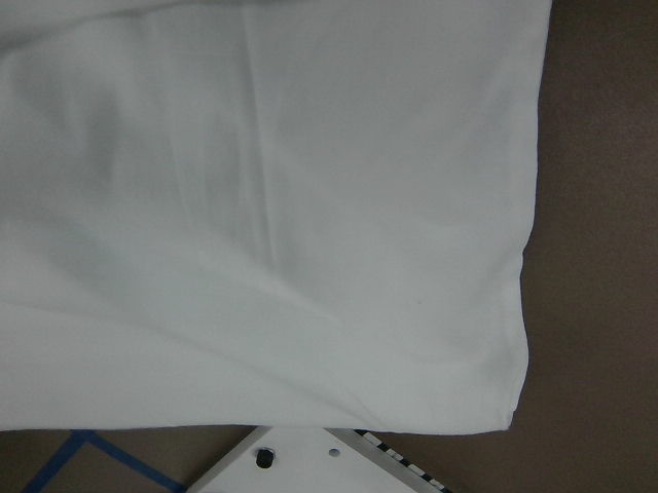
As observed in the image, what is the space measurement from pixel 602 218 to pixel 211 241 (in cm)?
19.7

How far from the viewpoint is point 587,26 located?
19.9 centimetres

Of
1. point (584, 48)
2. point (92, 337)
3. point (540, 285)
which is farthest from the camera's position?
point (92, 337)

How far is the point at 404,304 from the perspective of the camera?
0.255 m

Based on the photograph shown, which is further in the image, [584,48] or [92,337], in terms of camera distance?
[92,337]

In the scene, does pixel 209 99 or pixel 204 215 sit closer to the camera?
pixel 209 99

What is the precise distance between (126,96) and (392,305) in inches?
6.55

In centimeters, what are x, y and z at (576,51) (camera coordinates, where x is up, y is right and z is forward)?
(8.3, 10.5, 20.3)

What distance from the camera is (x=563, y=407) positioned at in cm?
28.1

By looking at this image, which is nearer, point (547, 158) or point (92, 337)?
point (547, 158)

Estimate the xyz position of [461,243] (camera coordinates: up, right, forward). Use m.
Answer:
(0.001, 0.066, 0.240)

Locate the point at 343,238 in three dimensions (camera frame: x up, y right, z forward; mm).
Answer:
(3, 7, 242)

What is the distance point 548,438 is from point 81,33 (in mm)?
332

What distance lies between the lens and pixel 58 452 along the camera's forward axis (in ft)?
1.025

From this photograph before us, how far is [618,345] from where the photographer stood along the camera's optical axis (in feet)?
0.859

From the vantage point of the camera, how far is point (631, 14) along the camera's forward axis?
19.6 cm

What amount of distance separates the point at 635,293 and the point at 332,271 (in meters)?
0.159

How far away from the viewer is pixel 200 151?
0.229m

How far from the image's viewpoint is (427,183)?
229mm

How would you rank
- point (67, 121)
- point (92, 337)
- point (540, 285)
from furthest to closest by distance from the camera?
1. point (92, 337)
2. point (540, 285)
3. point (67, 121)

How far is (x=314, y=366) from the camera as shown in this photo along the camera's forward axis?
27.4 cm

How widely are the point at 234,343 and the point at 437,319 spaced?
0.113 meters

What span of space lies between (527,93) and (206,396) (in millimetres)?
238
